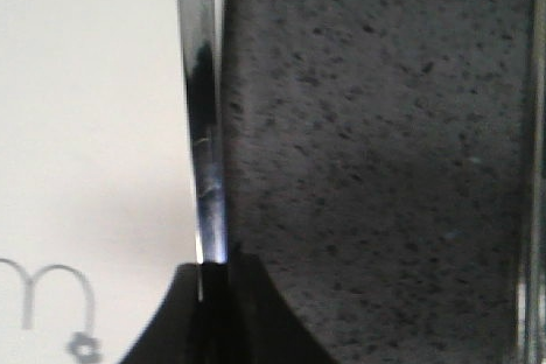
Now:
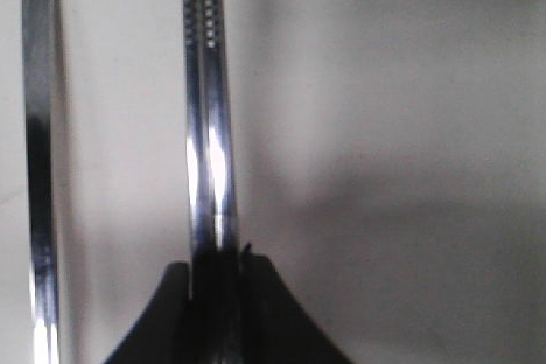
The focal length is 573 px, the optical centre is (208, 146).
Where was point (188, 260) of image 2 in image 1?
on the gripper
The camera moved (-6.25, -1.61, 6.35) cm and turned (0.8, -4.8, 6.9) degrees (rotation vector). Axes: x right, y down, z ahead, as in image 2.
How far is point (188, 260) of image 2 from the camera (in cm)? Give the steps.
In image 1: it moves with the camera, so can't triangulate
Depth ≈ 14.6 cm
